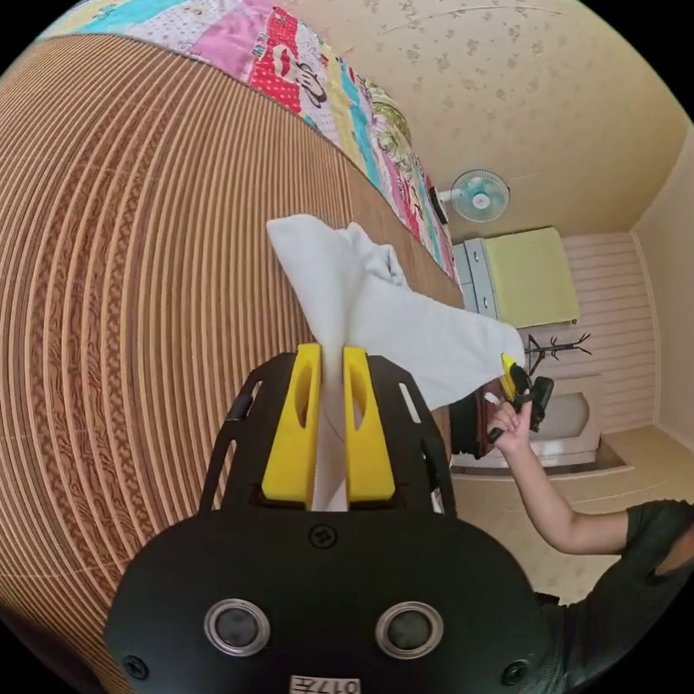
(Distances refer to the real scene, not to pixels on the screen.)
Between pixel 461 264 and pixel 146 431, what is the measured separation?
7.488ft

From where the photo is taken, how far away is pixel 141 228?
0.328 ft

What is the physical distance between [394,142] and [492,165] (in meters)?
0.92

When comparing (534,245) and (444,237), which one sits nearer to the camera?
(444,237)

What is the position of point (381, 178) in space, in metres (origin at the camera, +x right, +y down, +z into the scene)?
(0.087, -0.404, 0.489)

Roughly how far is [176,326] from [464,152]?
151.2 centimetres

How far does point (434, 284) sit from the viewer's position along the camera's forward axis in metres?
0.71

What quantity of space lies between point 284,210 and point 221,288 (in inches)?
4.48

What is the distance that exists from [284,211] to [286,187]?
0.03 metres

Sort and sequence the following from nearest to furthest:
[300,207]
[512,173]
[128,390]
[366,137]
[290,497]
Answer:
1. [290,497]
2. [128,390]
3. [300,207]
4. [366,137]
5. [512,173]

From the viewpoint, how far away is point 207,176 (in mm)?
138

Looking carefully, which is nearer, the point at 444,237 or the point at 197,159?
the point at 197,159

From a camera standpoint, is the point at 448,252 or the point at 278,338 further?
the point at 448,252

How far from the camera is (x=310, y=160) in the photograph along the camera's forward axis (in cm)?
24.9

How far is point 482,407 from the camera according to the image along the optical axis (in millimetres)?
682

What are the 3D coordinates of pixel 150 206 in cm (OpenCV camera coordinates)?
(-12.3, -9.1, 10.4)

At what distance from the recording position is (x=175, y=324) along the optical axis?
0.12m

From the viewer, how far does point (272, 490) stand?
59mm

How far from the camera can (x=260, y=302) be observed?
0.576 ft

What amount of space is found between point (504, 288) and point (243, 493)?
233.5 cm

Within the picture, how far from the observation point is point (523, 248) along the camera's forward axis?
1.73m

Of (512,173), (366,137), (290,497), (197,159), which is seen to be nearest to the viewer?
(290,497)

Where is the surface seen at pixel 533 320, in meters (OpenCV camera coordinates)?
(1.634, -0.238, 1.721)
